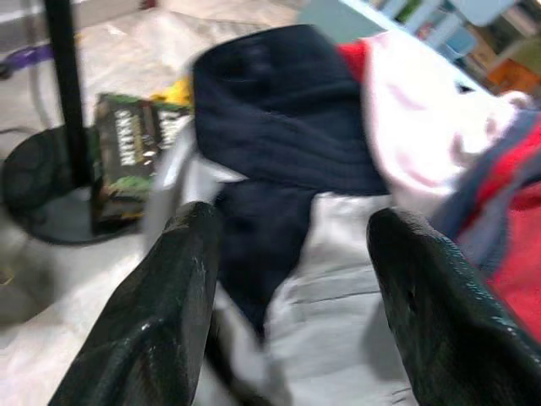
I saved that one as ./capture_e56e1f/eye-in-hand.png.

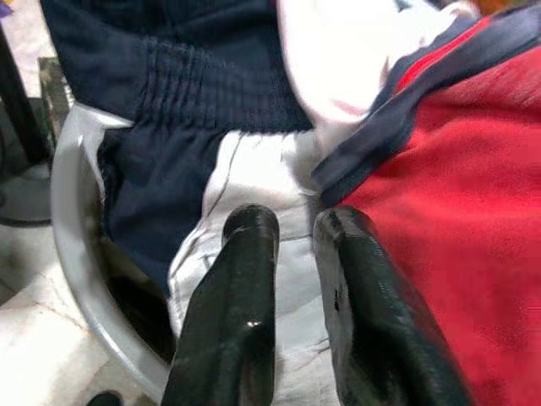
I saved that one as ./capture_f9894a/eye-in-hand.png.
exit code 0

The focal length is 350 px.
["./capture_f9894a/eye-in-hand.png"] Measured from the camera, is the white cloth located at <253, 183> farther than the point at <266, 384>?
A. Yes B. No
A
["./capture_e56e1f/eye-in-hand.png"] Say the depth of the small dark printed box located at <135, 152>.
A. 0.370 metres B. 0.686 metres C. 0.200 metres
B
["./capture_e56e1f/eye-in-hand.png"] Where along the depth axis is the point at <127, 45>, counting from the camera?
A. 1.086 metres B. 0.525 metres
A
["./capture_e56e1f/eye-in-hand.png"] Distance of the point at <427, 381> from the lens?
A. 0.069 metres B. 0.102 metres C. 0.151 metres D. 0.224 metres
A
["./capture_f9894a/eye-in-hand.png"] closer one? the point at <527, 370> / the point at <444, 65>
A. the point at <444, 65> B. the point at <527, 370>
B
